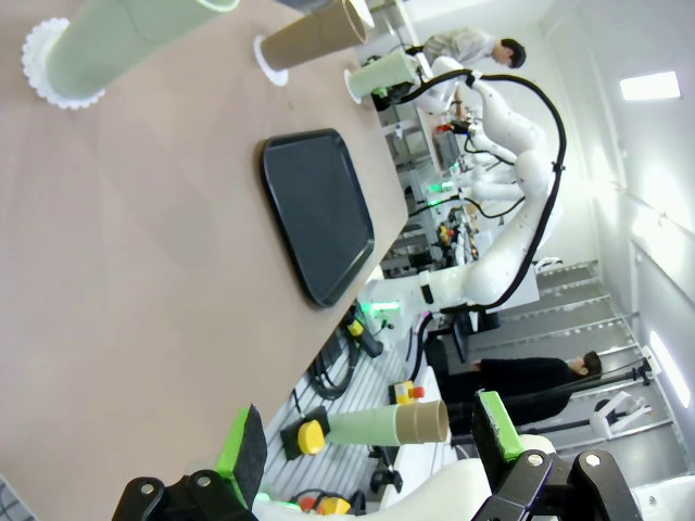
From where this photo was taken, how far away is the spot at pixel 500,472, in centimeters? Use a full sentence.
The spot at pixel 500,472 lies at roughly 9.3 cm from the camera.
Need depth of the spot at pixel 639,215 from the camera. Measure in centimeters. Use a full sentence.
Measured from the camera, the spot at pixel 639,215 is 316.4 cm away.
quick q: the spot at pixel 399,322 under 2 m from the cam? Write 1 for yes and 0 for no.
1
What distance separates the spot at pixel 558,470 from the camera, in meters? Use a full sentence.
From where the picture was taken, the spot at pixel 558,470 is about 0.082 m away.
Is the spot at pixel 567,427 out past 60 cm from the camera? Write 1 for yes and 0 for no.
1
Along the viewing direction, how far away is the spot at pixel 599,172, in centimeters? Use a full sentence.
In this image, the depth of the spot at pixel 599,172 is roughly 384.4 cm.
